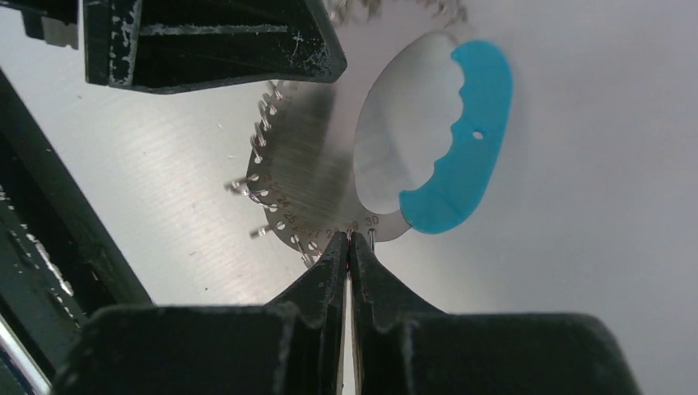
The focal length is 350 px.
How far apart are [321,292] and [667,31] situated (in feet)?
0.95

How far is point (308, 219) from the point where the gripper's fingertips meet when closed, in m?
0.08

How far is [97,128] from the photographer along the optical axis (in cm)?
21.9

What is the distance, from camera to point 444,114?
0.742 ft

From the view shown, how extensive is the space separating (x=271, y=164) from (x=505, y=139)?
15.3 cm

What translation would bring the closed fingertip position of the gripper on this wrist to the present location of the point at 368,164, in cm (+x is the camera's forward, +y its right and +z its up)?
(7.7, 1.2, 3.8)

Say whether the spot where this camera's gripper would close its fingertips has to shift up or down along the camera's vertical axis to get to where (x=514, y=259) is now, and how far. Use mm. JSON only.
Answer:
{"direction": "down", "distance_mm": 26}

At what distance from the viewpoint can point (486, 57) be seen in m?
0.22

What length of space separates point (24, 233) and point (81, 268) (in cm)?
3.8

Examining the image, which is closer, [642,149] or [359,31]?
[359,31]

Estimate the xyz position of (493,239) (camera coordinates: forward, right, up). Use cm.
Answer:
(24.1, 9.6, -2.9)

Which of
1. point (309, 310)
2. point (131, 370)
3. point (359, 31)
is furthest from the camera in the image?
point (359, 31)

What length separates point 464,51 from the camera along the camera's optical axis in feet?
0.73

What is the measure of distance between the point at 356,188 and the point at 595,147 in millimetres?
164

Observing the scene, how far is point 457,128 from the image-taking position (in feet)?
0.75

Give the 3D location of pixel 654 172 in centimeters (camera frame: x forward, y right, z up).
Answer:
(24.0, 20.8, 1.8)

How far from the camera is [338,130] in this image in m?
0.22

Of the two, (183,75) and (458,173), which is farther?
(458,173)

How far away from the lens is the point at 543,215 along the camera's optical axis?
0.24 metres

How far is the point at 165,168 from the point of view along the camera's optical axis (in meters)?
0.22

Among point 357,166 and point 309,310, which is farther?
point 357,166

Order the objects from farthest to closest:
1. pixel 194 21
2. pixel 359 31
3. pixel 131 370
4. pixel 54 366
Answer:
pixel 54 366 → pixel 359 31 → pixel 194 21 → pixel 131 370

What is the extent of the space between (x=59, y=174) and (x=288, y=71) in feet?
0.64

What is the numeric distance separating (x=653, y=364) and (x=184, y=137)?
14.45 inches

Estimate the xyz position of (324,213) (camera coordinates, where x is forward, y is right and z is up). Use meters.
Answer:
(0.224, -0.017, -0.010)

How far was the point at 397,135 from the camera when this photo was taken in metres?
0.23

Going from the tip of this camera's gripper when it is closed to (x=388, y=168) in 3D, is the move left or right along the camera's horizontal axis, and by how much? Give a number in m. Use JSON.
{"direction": "right", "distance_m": 0.025}
